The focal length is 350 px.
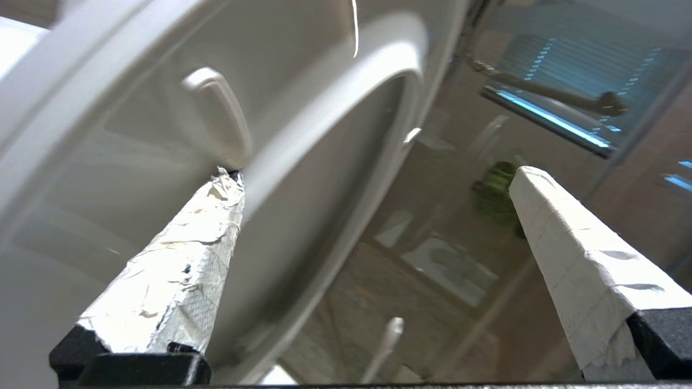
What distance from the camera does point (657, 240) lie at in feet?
3.031

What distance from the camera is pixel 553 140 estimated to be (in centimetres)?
134.4

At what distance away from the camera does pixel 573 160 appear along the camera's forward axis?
1285 mm

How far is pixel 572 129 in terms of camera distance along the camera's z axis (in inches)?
51.91

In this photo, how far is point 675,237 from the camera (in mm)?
899

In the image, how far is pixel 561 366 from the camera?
102.3cm
